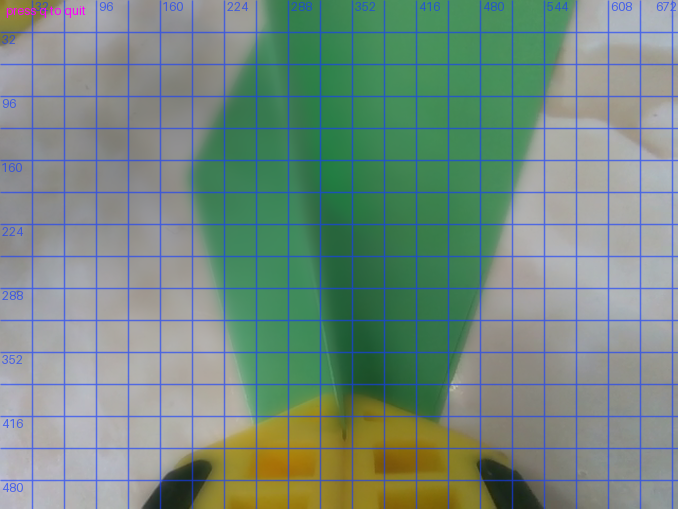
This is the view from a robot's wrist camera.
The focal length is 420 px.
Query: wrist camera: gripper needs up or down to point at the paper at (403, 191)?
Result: Up
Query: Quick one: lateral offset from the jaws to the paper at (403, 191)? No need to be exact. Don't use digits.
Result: Right seventeen millimetres
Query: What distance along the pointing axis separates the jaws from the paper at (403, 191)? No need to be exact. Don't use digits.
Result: Thirty-nine millimetres
